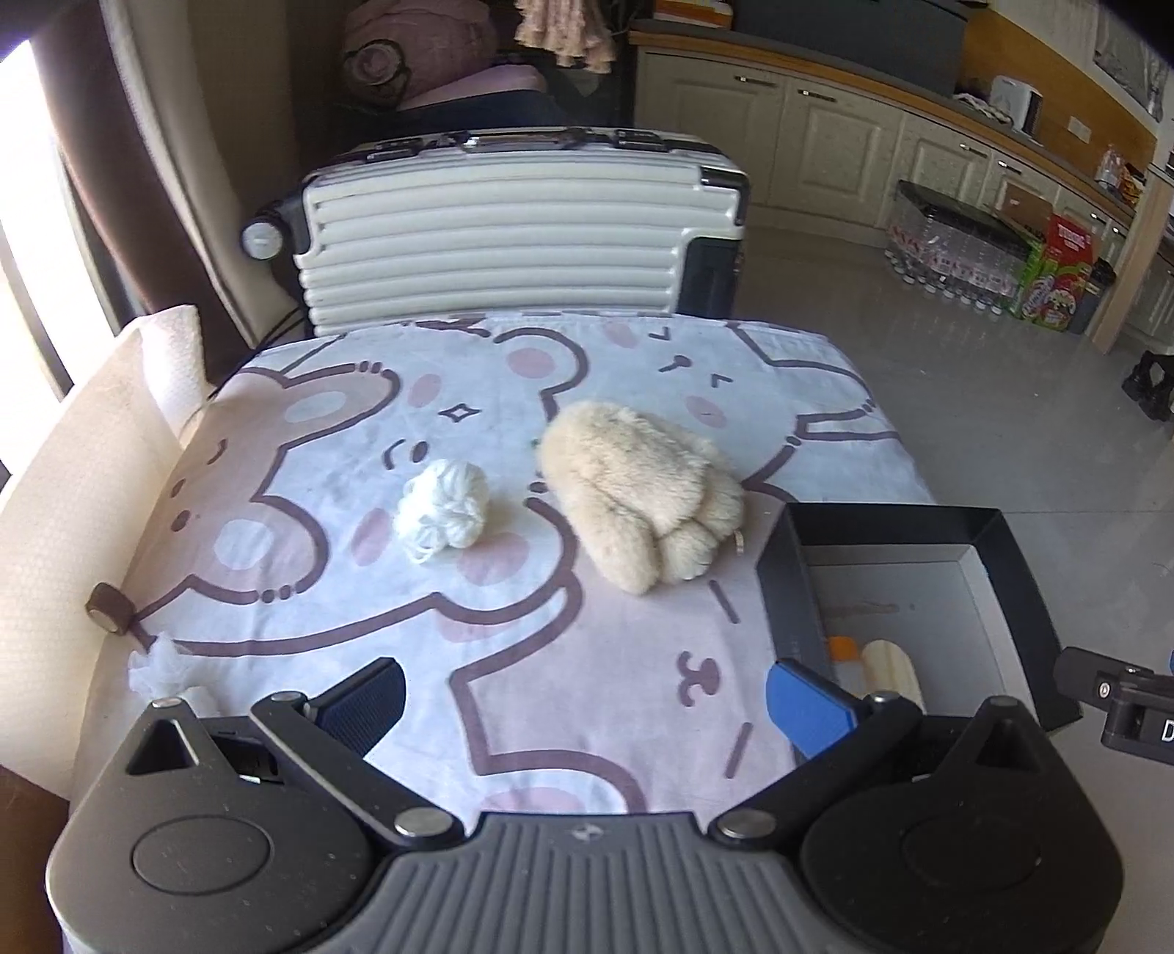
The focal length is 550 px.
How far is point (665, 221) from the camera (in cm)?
49.8
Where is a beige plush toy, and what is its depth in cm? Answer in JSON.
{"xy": [646, 491], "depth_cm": 34.6}
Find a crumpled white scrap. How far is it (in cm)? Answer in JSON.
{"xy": [158, 664], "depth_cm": 27.3}
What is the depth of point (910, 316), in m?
1.04
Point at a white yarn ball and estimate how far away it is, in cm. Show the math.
Location: (443, 506)
Edges: (428, 465), (455, 548)
Apparent size = sqrt((455 - 428)^2 + (548 - 465)^2) = 87 px
True size: about 6.0 cm
Depth = focal length * true size / apparent size = 550 * 6.0 / 87 = 37.9 cm
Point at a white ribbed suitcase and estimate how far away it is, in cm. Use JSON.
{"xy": [498, 234], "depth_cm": 49.8}
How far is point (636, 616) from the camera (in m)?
0.36
